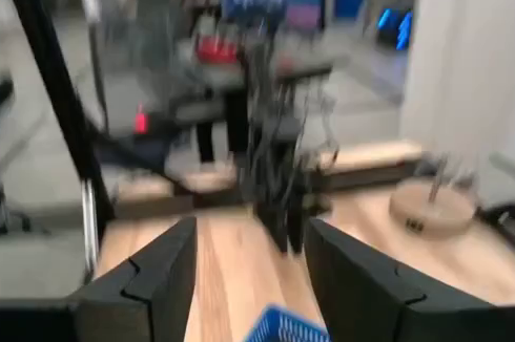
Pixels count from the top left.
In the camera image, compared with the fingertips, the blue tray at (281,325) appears lower.
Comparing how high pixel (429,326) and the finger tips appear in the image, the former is lower.
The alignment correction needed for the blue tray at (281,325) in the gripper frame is 71 mm right and 295 mm down.
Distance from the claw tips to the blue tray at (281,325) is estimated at 400 mm.
